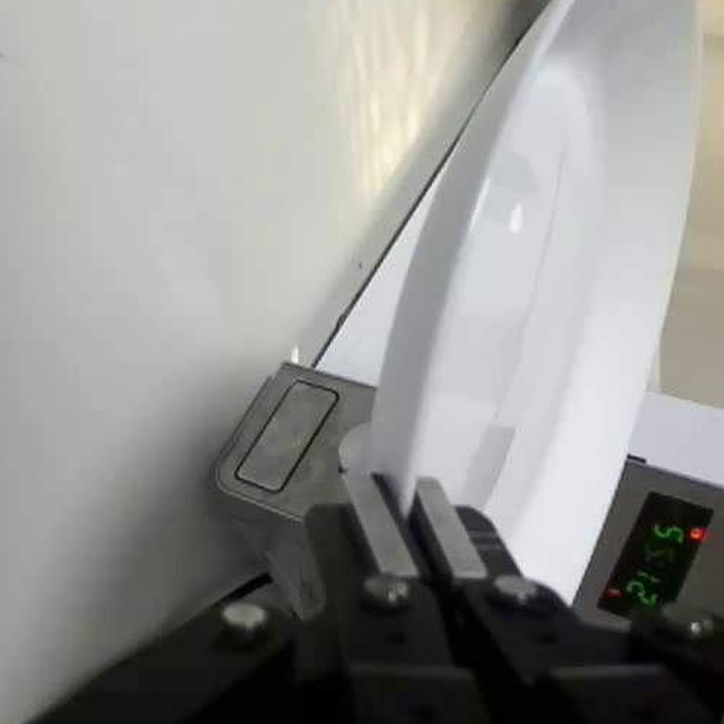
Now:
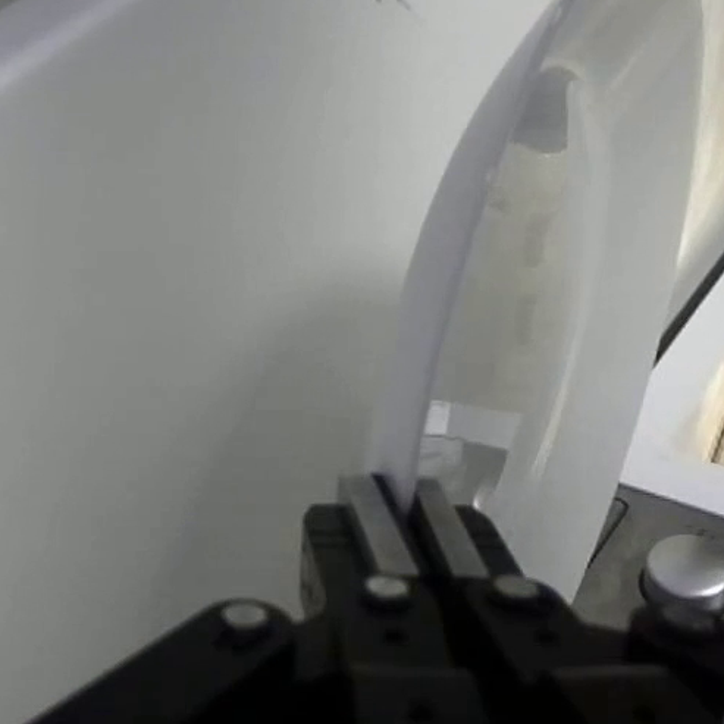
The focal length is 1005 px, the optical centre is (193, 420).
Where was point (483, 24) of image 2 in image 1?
[96, 34]
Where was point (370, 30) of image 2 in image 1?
out of view
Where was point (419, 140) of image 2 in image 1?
[52, 152]
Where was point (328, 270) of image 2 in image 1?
out of view
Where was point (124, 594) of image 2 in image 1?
out of view
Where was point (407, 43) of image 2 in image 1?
[11, 83]
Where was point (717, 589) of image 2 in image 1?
hidden
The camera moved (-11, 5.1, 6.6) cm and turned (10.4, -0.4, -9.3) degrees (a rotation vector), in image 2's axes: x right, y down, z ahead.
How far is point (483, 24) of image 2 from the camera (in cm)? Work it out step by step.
Same point in image 1: (96, 34)
Lens distortion: small
Without the rotation = (96, 34) rotated by (-10.4, 0.4, 9.3) degrees = (154, 222)
Disparity in x = 154 - 483 = -329 px
Pixels from centre = 154 - 193 = -39 px
Depth = (focal length · move right - pixels from centre · move ahead) / disparity = (1005 · (-11) - (-39) · 6.6) / (-329) = (-11055 - (-257.4)) / (-329) = -10797.6 / (-329) = 32.8 cm
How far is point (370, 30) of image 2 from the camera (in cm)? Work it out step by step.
Same point in image 1: out of view, so can't triangulate
Depth ≈ 28.5 cm
